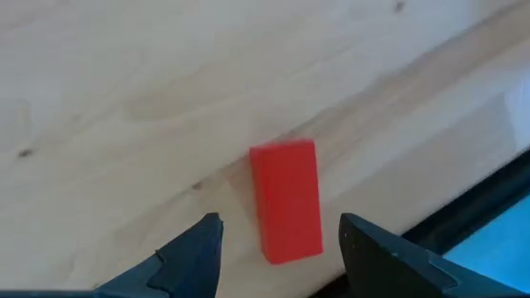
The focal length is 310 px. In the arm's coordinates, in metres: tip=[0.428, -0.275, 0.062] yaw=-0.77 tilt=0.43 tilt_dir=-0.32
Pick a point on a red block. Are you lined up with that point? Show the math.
Red block: at (286, 200)
Where the gripper would land: (224, 195)
Gap right in the image ≈ 0.027 m
Gap up in the image ≈ 0.000 m
Image right, in the arm's axes = (cos(yaw), sin(yaw)) = (cos(-0.77), sin(-0.77)) = (0.718, -0.696)
Image up, in the arm's axes = (-sin(yaw), cos(yaw)) = (0.696, 0.718)
Move = gap right × image right + gap up × image up = 0.027 × (0.718, -0.696) + 0.000 × (0.696, 0.718) = (0.019, -0.019) m
New position = tip + move = (0.428, -0.275) + (0.019, -0.019) = (0.447, -0.294) m
Length of the move = √(0.019² + (-0.019)²) = 0.027 m
Lined up (within 0.02 m)? 0.027 ≥ 0.02, so no
